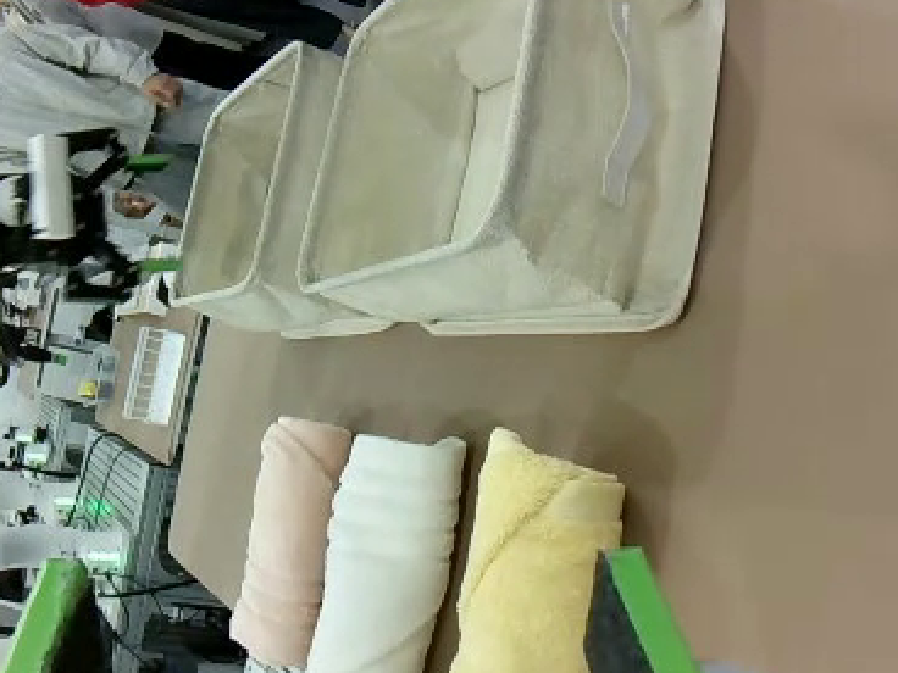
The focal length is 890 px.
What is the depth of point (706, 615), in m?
0.396
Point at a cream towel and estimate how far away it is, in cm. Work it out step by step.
Location: (398, 493)
Opposite edges: (326, 575), (441, 596)
Span in the image = √((441 − 326)² + (596 − 575)²) = 117 px
Physical span ≈ 7.8 cm
Depth = focal length × physical span ÷ span in the image = 890 × 7.8 ÷ 117 = 59.3 cm
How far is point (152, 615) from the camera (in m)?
2.121
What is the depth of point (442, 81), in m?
0.689
